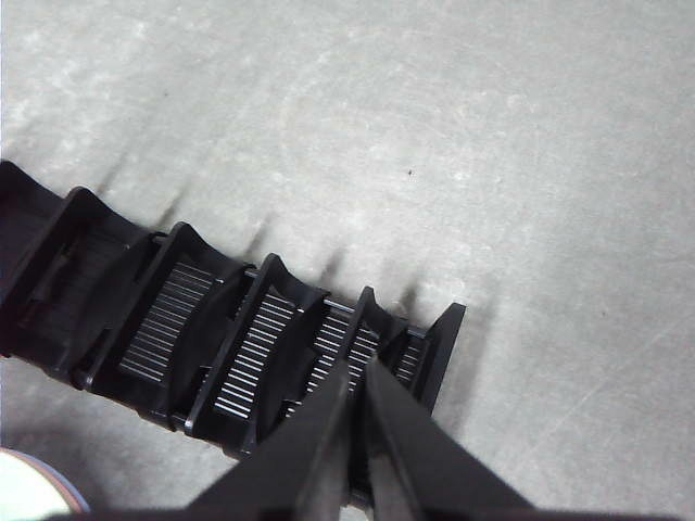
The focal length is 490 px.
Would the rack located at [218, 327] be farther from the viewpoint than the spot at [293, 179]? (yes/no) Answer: no
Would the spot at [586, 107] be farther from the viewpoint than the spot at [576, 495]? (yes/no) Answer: yes
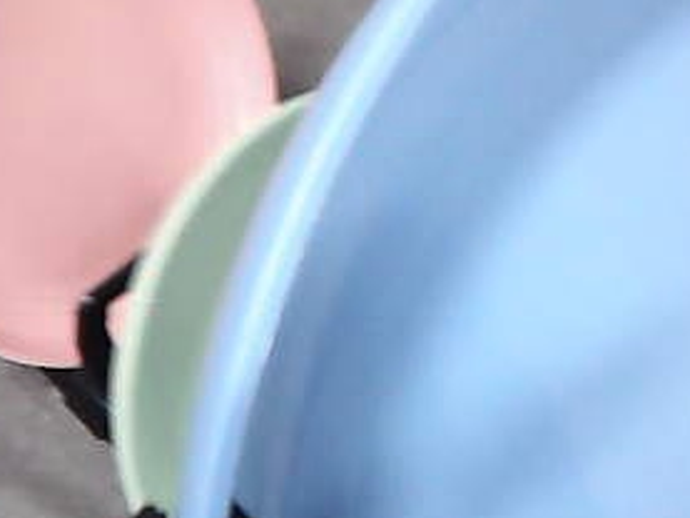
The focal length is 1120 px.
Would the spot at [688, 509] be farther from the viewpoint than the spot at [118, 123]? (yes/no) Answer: no
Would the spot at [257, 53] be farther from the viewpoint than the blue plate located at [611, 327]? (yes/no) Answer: yes
